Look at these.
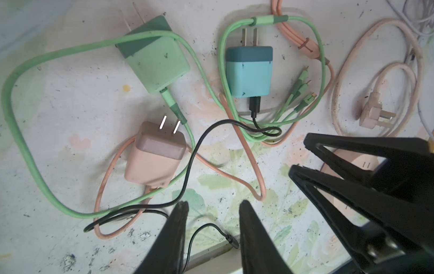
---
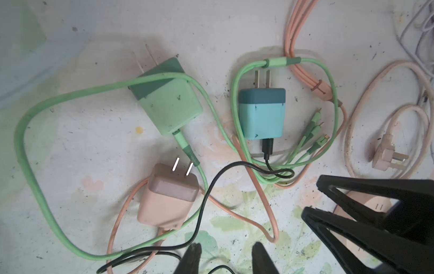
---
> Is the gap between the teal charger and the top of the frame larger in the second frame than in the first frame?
Yes
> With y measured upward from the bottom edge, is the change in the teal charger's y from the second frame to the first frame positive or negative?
Positive
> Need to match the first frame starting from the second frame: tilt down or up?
Down
